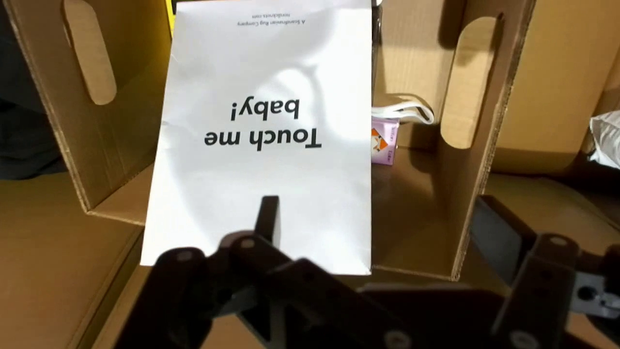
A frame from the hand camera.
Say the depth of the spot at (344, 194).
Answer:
34.3 centimetres
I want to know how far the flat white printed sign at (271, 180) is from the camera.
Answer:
36.5 centimetres
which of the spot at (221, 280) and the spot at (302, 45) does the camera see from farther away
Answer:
the spot at (302, 45)
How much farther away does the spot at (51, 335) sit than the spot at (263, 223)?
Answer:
17.4 centimetres
